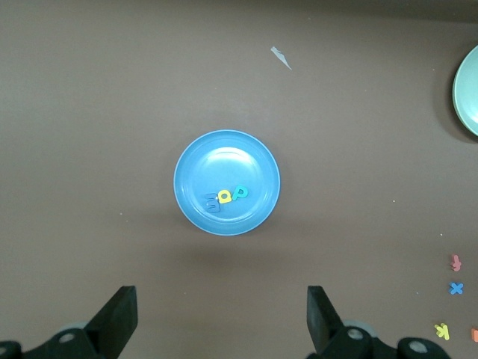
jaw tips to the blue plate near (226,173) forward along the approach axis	39.7cm
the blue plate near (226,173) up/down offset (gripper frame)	up by 4.5cm
